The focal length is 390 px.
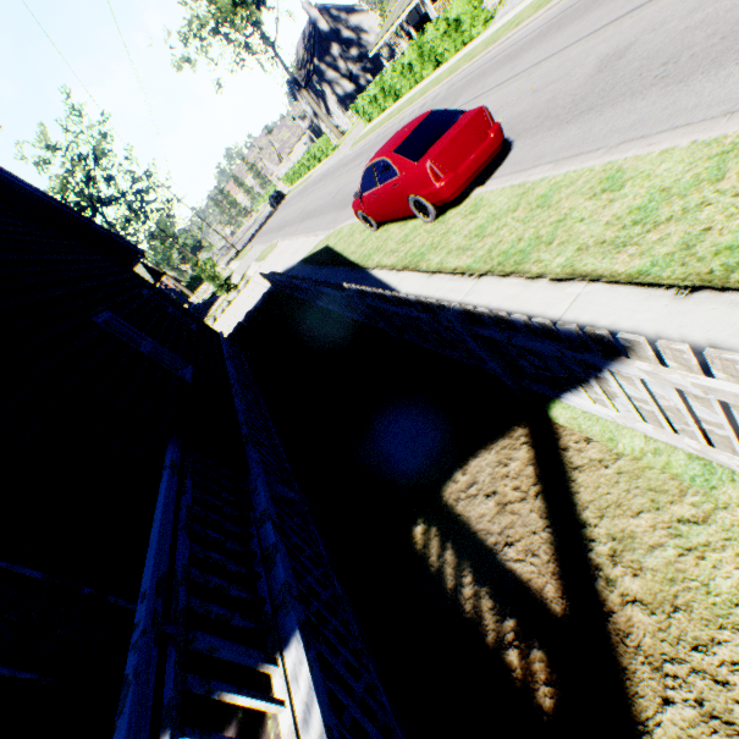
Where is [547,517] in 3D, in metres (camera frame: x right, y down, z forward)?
(1.38, 1.14, 3.05)

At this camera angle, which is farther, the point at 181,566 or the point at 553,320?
the point at 553,320

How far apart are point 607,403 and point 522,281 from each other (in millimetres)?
2445

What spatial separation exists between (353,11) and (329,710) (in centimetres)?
6547

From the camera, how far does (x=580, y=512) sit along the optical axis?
2908mm

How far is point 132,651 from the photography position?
6.41 ft

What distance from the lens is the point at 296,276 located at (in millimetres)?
8942

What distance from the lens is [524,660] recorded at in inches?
102

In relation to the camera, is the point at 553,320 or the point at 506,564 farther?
the point at 553,320

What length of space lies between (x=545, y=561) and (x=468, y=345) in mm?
2029

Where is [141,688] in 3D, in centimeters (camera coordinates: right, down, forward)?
(-105, 146, 178)

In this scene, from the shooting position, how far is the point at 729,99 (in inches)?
175

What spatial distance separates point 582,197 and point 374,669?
18.8 ft

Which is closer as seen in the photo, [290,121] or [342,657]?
[342,657]

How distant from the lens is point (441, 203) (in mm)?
7637

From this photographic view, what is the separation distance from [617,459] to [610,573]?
811 mm

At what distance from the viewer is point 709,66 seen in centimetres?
506

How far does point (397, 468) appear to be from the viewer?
15.1 feet

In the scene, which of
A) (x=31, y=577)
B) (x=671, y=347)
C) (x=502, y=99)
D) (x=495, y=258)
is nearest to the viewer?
(x=671, y=347)

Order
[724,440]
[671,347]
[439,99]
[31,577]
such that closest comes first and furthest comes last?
[671,347], [724,440], [31,577], [439,99]

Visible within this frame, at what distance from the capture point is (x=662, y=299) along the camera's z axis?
338cm

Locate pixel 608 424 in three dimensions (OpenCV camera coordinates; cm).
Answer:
(186, 42, 307)

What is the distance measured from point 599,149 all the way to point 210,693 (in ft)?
24.2
